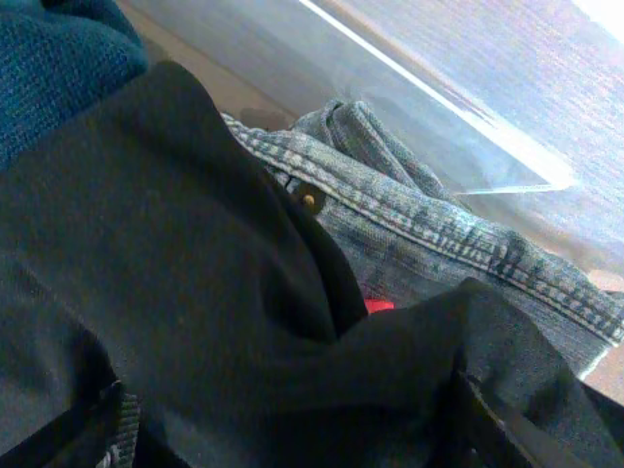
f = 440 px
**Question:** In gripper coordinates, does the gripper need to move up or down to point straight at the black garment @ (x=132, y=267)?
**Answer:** up

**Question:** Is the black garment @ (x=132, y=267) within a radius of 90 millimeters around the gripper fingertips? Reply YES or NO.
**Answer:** YES

